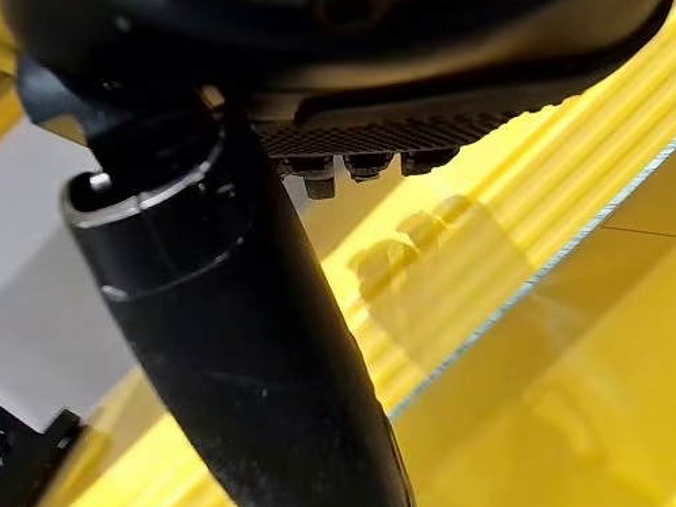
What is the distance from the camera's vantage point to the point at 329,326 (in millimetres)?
69

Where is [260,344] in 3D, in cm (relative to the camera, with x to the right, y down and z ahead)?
(-1.2, 1.4, 6.2)

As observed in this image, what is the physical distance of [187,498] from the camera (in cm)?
15.3

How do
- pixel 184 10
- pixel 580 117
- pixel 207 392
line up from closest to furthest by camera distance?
pixel 184 10 < pixel 207 392 < pixel 580 117

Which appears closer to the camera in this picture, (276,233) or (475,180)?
(276,233)

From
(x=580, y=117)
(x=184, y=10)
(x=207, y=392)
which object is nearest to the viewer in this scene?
(x=184, y=10)

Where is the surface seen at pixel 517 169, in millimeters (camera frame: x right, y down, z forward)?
(65, -31, 152)

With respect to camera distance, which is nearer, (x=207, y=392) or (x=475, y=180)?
(x=207, y=392)

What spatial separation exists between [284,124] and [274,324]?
0.032 metres

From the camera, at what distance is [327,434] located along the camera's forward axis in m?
0.072

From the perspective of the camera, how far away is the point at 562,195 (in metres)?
0.150

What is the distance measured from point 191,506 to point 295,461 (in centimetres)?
11.0

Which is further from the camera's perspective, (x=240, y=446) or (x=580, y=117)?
(x=580, y=117)

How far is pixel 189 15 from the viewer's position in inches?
1.71

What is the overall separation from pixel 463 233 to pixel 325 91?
4.29 inches

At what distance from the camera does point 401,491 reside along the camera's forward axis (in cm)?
8.8

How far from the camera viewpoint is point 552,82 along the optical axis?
2.30 inches

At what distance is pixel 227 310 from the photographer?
5.9 centimetres

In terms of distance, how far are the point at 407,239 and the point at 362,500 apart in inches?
3.98

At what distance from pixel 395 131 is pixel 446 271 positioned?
0.302 ft

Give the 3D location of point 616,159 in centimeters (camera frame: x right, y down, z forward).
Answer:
(10.0, -3.4, 15.1)

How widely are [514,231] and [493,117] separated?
0.304 ft

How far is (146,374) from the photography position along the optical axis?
6.5 centimetres
